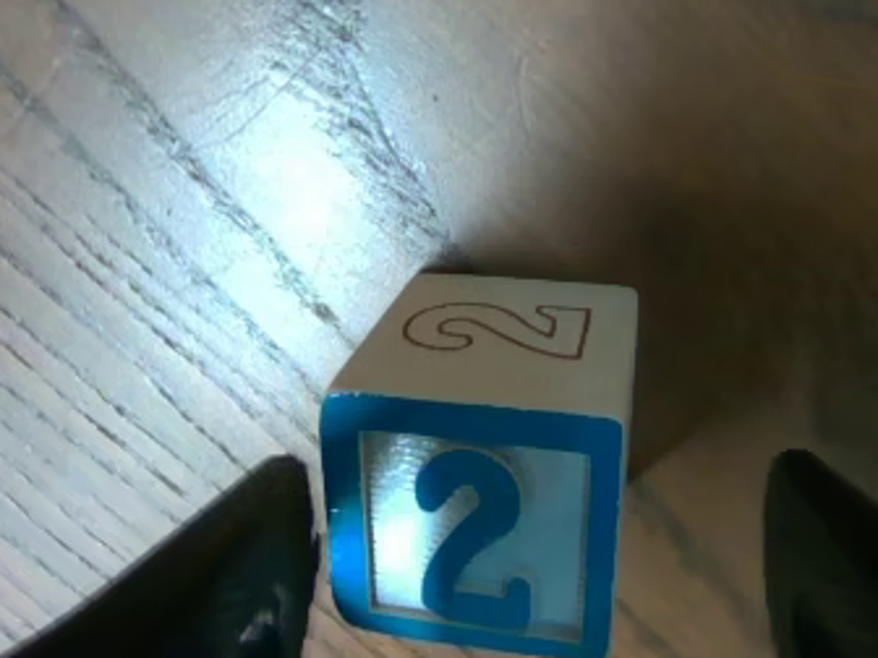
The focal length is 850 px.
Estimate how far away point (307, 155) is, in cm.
10.6
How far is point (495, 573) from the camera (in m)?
0.083
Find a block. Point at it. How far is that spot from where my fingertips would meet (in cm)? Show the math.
Where the fingertips would meet: at (526, 519), depth ≈ 9.5 cm
Block: at (474, 408), depth ≈ 7.8 cm
Ahead = object depth − fingertip depth = 7.8 − 9.5 = -1.7 cm
Right of the fingertips ≈ -0.5 cm
Down from the fingertips ≈ -1.6 cm
Total distance = √(ahead² + right² + down²) = √((-1.7)² + (-0.5)² + (-1.6)²) = 2.4 cm
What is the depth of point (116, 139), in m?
0.110
